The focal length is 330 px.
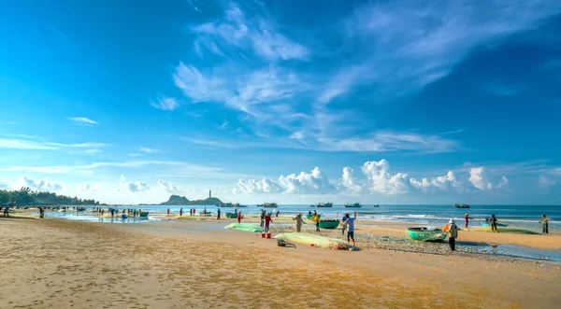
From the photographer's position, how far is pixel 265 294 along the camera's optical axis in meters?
9.88

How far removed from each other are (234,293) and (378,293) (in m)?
4.49

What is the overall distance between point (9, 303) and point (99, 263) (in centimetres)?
579

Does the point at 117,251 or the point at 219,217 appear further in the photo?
the point at 219,217

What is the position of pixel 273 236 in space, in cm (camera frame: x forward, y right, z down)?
(2817, -60, 705)

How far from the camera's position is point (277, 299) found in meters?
9.42

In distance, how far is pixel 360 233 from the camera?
116ft

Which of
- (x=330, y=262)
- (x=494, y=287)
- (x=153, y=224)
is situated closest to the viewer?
(x=494, y=287)

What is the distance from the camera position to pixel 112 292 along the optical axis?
9477mm

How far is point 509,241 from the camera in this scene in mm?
29688

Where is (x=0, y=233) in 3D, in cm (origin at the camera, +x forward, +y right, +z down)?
(2400, -2045, 580)

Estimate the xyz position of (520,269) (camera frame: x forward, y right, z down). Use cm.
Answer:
(1540, 1124, 539)

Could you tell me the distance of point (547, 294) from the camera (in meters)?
11.0

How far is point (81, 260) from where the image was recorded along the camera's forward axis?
559 inches

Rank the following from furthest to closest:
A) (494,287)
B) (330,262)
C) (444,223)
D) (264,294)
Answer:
(444,223) > (330,262) > (494,287) > (264,294)

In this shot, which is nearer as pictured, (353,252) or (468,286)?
(468,286)

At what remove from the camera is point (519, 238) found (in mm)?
31984

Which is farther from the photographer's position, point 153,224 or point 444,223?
point 444,223

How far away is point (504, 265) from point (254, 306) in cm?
1428

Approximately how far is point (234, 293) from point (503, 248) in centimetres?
2346

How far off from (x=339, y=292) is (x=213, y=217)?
61.3 m

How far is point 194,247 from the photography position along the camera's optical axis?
2014 cm

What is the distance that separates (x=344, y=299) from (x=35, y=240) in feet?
68.3
